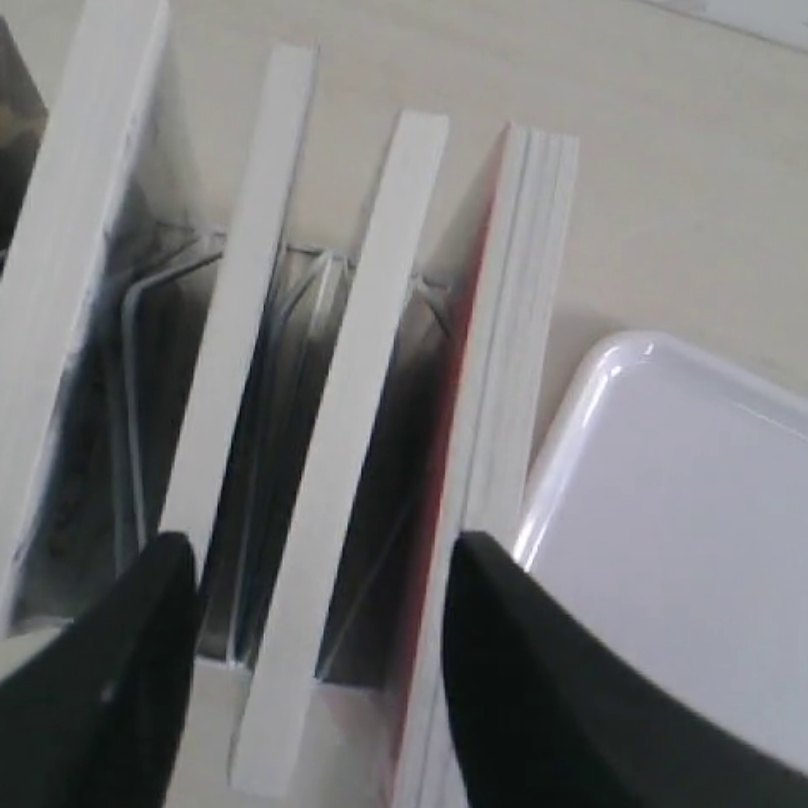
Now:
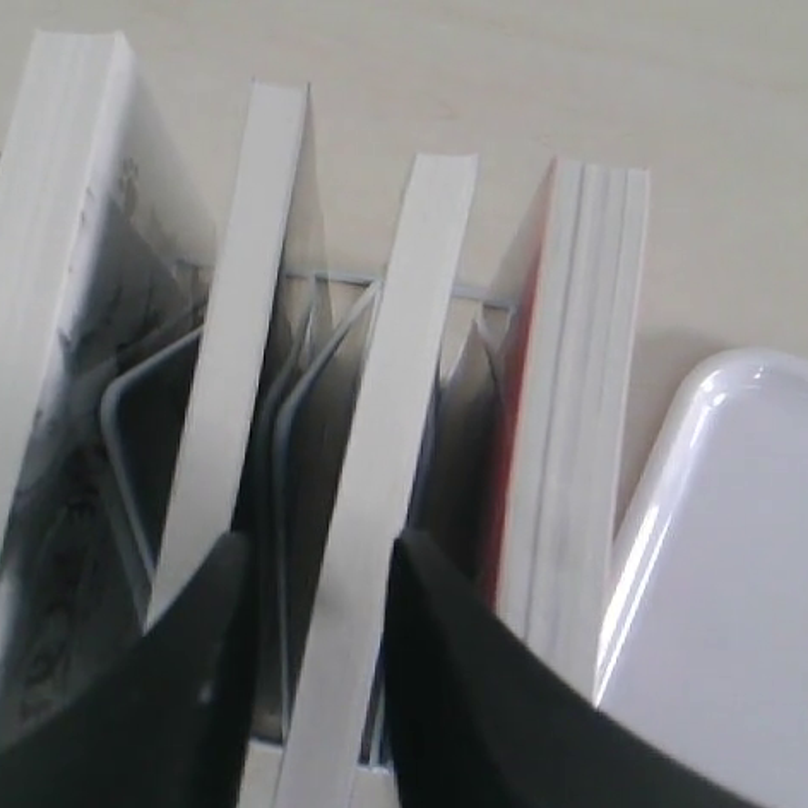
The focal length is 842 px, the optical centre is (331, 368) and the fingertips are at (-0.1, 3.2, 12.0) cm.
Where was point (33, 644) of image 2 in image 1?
[62, 492]
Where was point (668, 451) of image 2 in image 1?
[569, 416]
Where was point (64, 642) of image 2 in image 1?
[78, 502]
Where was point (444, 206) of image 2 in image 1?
[421, 156]
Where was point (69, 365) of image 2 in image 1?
[106, 262]
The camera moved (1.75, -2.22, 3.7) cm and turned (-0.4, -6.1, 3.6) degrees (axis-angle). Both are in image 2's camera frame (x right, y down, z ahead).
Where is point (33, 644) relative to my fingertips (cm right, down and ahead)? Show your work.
Match in image 1: (62, 492)
Lens distortion: small
With the camera's turn undone = (62, 492) rotated by (0.4, 6.1, -3.6) degrees = (166, 496)
Parallax in y = 496 - 644 = -148 px
Pixels from centre = 496 - 368 = 128 px
Depth = (focal length * move down - pixels from centre * move ahead) / parallax = (842 * (-2.22) - 128 * 3.7) / (-148) = (-1869.24 - 473.6) / (-148) = -2342.84 / (-148) = 15.8 cm
Right of the camera = (x - centre x) * depth / focal length = (33 - 331) * 15.8 / 842 = -5.6 cm
Down from the camera = (y - centre y) * depth / focal length = (644 - 368) * 15.8 / 842 = 5.2 cm
Offset = (right, down, depth) - fingertips = (-5.6, 5.2, 15.8) - (-0.1, 3.2, 12.0) = (-5.5, 2.0, 3.8) cm
Between the fingers? no
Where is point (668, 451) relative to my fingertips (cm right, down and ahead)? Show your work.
Match in image 1: (569, 416)
Lens distortion: small
With the camera's turn undone = (569, 416) rotated by (0.4, 6.1, -3.6) degrees = (672, 393)
Parallax in y = 393 - 451 = -58 px
Pixels from centre = 393 - 368 = 25 px
Depth = (focal length * move down - pixels from centre * move ahead) / parallax = (842 * (-2.22) - 25 * 3.7) / (-58) = (-1869.24 - 92.5) / (-58) = -1961.74 / (-58) = 33.8 cm
Right of the camera = (x - centre x) * depth / focal length = (668 - 331) * 33.8 / 842 = 13.5 cm
Down from the camera = (y - centre y) * depth / focal length = (451 - 368) * 33.8 / 842 = 3.3 cm
Offset = (right, down, depth) - fingertips = (13.5, 3.3, 33.8) - (-0.1, 3.2, 12.0) = (13.6, 0.1, 21.8) cm
Between the fingers? no
